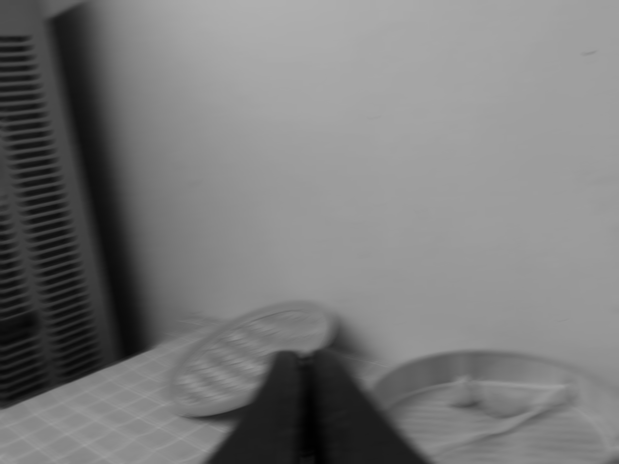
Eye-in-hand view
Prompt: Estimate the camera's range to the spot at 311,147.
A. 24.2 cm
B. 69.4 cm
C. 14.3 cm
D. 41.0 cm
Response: B

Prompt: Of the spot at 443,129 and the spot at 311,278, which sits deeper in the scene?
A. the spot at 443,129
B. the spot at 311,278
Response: B

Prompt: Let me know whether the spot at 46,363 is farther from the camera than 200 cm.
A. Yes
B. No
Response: B

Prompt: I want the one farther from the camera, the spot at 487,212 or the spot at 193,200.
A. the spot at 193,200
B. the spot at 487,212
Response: A

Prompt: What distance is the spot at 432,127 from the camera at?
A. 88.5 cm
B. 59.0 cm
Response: B

